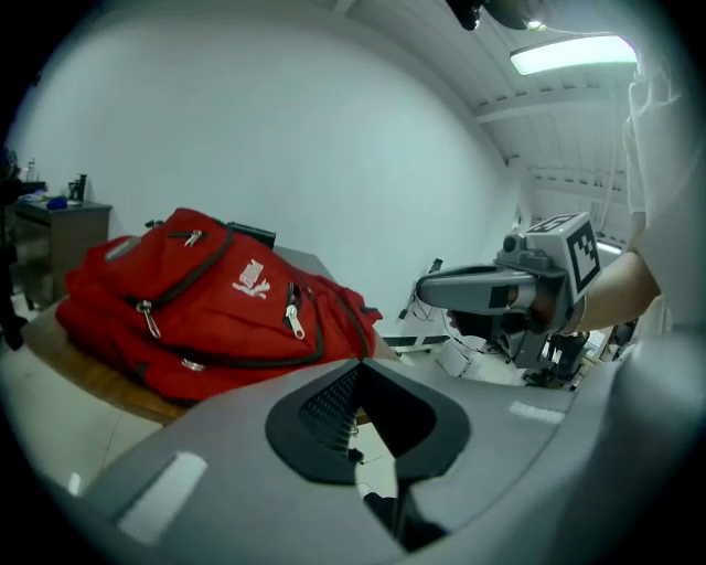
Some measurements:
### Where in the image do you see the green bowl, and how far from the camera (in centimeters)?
I can't find the green bowl in this picture.

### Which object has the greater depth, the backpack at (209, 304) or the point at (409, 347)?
The point at (409, 347).

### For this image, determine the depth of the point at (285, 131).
72.4 cm.

